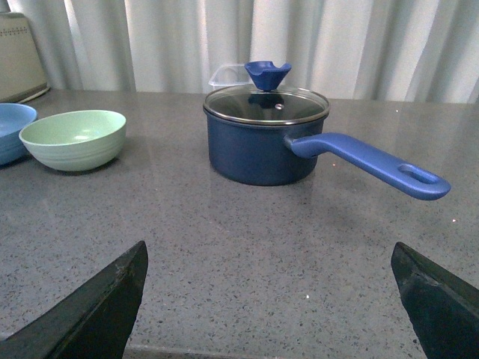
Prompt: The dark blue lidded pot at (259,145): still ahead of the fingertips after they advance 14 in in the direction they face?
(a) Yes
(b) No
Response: b

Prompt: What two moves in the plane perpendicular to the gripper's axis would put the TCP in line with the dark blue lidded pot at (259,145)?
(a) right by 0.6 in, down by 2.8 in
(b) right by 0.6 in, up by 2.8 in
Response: a

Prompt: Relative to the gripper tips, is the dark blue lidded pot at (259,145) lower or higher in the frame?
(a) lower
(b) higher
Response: b

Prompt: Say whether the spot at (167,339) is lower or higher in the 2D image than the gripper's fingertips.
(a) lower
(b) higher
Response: a

